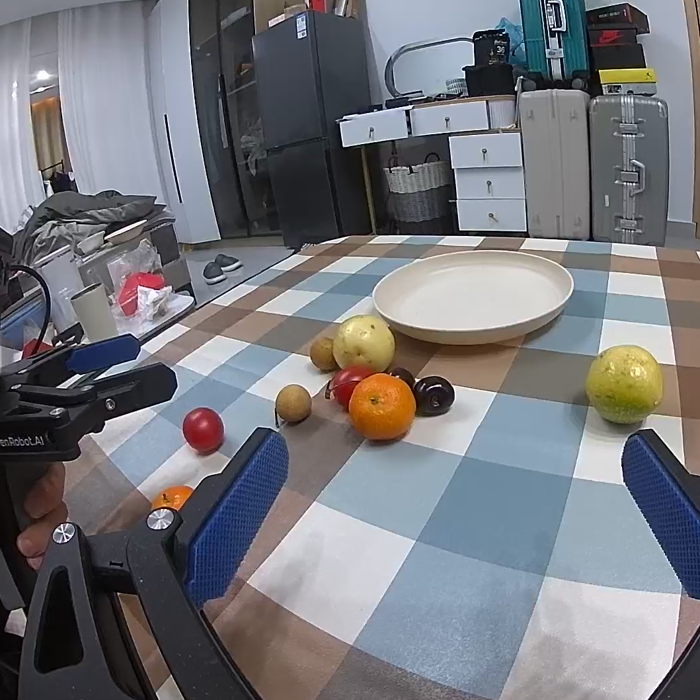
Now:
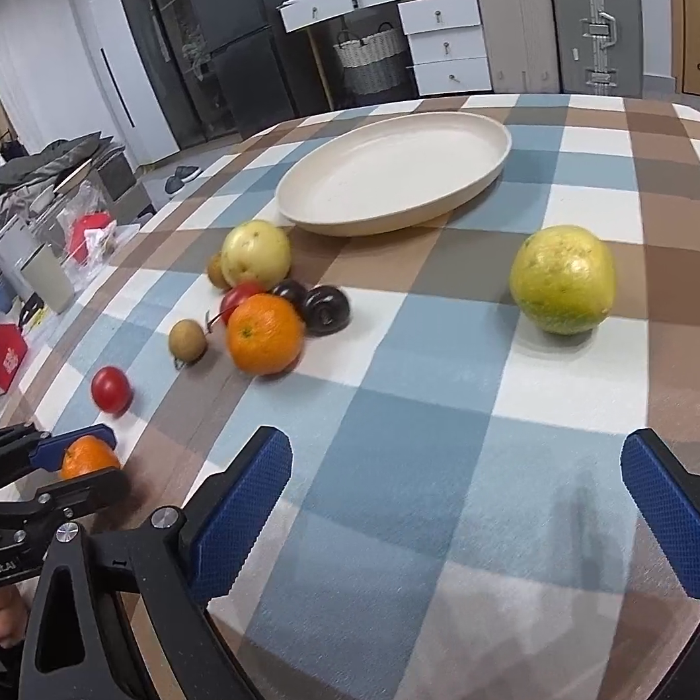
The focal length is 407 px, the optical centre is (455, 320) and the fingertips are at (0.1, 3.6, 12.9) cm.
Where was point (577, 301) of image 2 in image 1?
[638, 395]
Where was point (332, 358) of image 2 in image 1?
[437, 434]
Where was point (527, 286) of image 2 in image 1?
[601, 385]
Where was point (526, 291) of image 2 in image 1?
[601, 388]
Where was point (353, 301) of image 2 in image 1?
[455, 392]
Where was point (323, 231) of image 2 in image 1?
[418, 336]
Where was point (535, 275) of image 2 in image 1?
[608, 377]
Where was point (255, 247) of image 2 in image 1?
[371, 337]
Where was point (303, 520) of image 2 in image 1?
[418, 550]
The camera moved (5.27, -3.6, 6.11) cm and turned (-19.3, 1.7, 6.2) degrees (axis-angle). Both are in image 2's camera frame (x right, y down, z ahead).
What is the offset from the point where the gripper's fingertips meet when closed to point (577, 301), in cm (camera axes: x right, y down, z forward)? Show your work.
Match in image 1: (638, 395)
Lens distortion: too large to triangulate
Depth ≈ 17.5 cm
Right of the camera ≈ 5.4 cm
Down from the camera ≈ -0.9 cm
Offset = (right, down, depth) - fingertips = (5.4, -0.9, 17.5) - (0.1, 3.6, 12.9) = (5.3, -4.5, 4.6) cm
If I closed now, would that point be between the fingertips? no
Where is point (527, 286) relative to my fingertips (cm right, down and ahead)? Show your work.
Match in image 1: (601, 385)
Lens distortion: too large to triangulate
Depth ≈ 18.6 cm
Right of the camera = (x - centre x) · depth / focal length = (527 - 455) · 18.6 / 407 = 3.3 cm
Down from the camera = (y - centre y) · depth / focal length = (286 - 320) · 18.6 / 407 = -1.6 cm
Offset = (right, down, depth) - fingertips = (3.3, -1.6, 18.6) - (0.1, 3.6, 12.9) = (3.2, -5.2, 5.7) cm
If I closed now, would that point be between the fingertips? no
